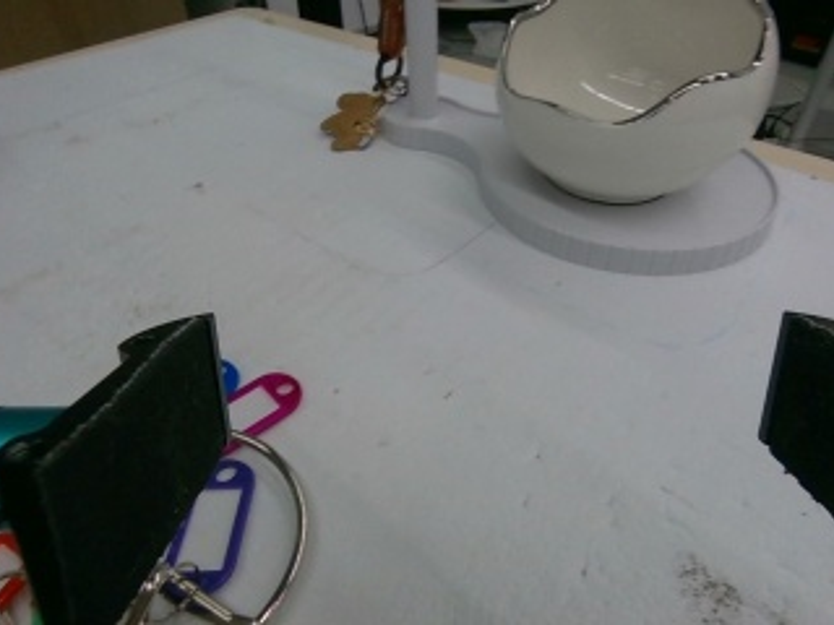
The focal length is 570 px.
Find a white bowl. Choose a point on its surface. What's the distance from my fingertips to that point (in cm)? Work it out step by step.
Where the fingertips would meet: pixel (476, 344), depth ≈ 11.2 cm
White bowl: pixel (637, 76), depth ≈ 32.6 cm
Ahead = object depth - fingertip depth = 32.6 - 11.2 = 21.4 cm
Right of the fingertips ≈ 11.0 cm
Down from the fingertips ≈ -14.3 cm
Total distance = sqrt(ahead^2 + right^2 + down^2) = sqrt(21.4^2 + 11.0^2 + (-14.3)^2) = 28.0 cm
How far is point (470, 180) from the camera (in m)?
0.35
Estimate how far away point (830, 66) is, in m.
1.46
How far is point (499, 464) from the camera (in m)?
0.20
